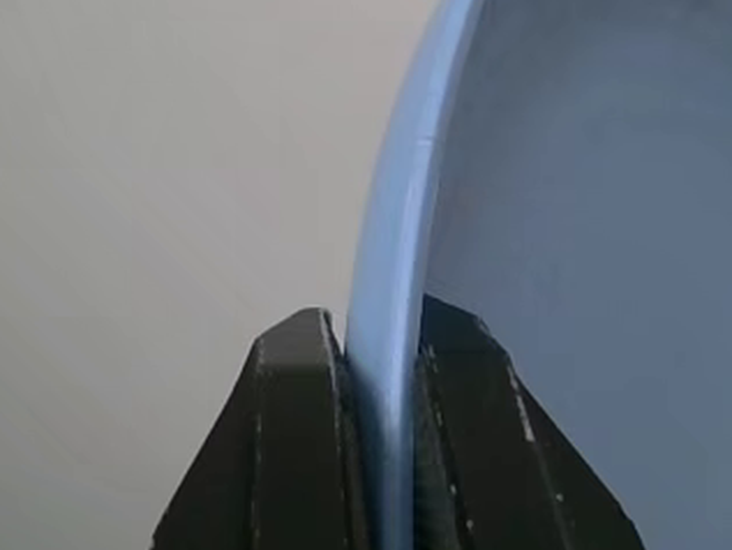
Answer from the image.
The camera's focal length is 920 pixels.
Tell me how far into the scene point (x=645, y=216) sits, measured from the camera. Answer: approx. 15 cm
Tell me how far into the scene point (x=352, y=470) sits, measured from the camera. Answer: approx. 7 cm
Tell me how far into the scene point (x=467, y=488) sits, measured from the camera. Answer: approx. 7 cm
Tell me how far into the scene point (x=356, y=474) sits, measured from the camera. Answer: approx. 7 cm
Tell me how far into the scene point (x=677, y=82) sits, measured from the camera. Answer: approx. 16 cm
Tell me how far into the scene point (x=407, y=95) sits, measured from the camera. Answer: approx. 9 cm
